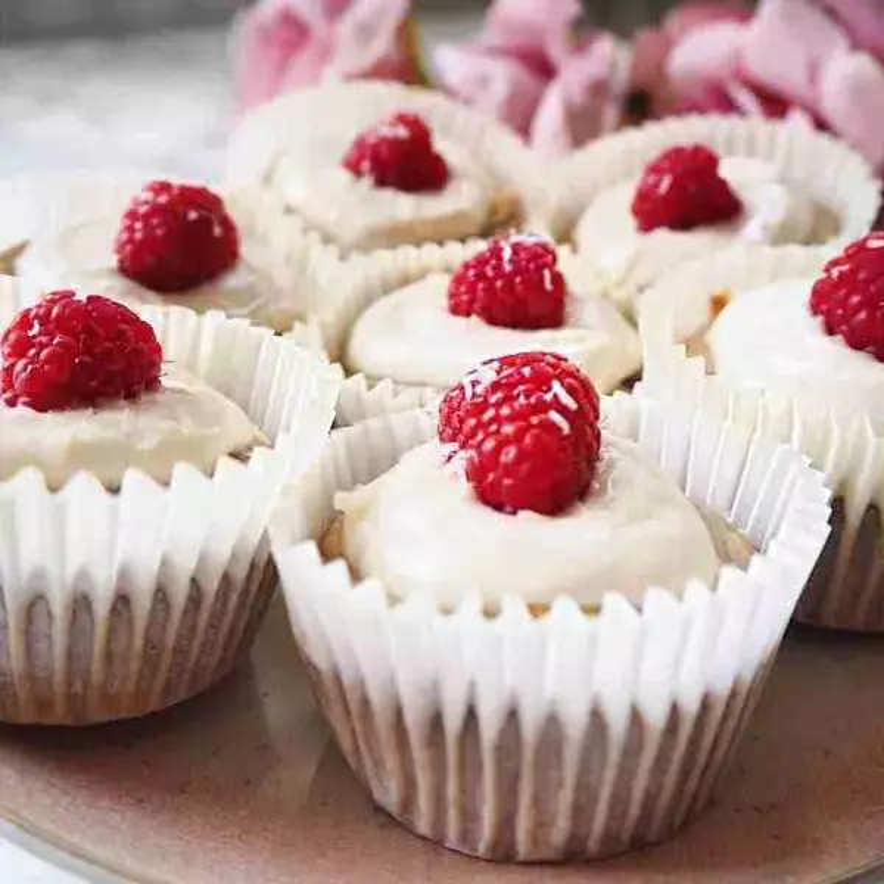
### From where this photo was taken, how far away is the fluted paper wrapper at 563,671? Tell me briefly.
Looks like 29.7 cm.

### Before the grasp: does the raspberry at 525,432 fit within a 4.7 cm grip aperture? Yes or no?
yes

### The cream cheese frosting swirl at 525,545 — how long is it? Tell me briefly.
Probably 4.9 cm.

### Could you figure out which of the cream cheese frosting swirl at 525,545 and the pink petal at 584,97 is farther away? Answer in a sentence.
The pink petal lies farther out.

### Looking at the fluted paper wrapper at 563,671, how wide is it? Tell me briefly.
Best guess: 6.3 cm.

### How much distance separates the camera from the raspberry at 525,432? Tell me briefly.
About 30.8 cm from the camera.

